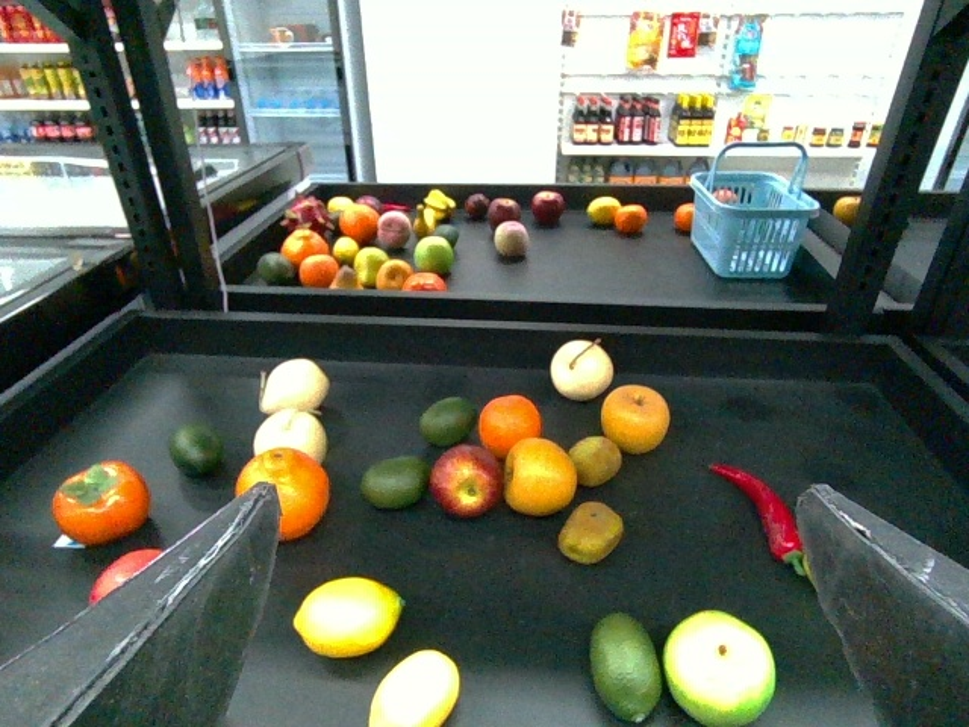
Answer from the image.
the dark avocado at (395, 480) width estimate: 7.6 cm
nearer the camera, the lemon at (350, 618) or the dark avocado at (395, 480): the lemon
width of the lemon at (350, 618) in scene: 8.3 cm
distance camera to the shelf at (683, 570): 61.6 cm
